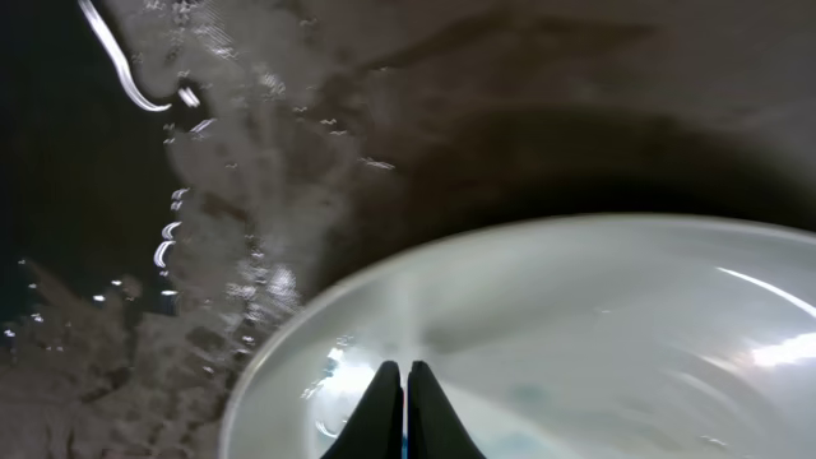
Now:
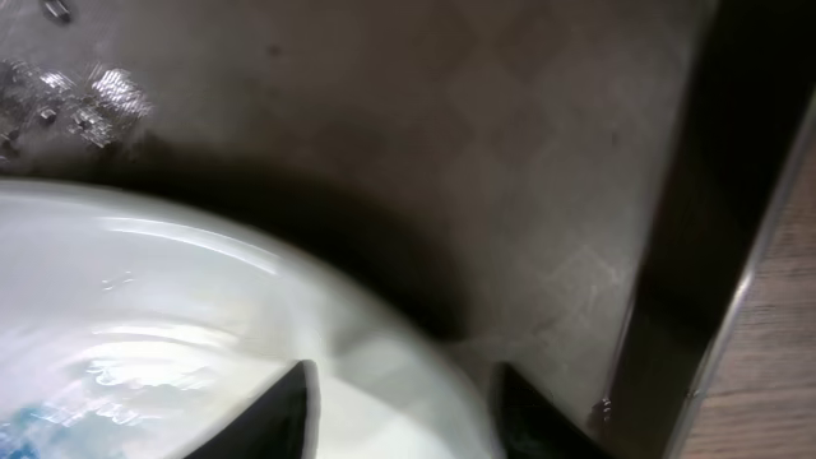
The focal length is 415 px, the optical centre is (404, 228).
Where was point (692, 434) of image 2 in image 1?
out of view
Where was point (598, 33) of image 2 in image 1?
out of view
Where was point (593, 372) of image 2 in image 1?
out of view
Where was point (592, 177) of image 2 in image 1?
out of view
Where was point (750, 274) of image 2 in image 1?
out of view
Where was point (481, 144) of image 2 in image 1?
out of view
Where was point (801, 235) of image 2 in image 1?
out of view
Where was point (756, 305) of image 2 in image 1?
out of view
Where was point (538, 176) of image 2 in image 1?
out of view
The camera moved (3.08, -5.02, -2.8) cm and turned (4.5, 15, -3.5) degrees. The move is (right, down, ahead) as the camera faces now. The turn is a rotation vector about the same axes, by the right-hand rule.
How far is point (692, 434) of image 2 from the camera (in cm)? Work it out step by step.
Match in image 1: out of view, so can't triangulate
Depth by eye ≈ 12.9 cm
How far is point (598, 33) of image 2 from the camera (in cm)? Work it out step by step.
Match in image 1: out of view, so can't triangulate
Depth by eye ≈ 8.2 cm
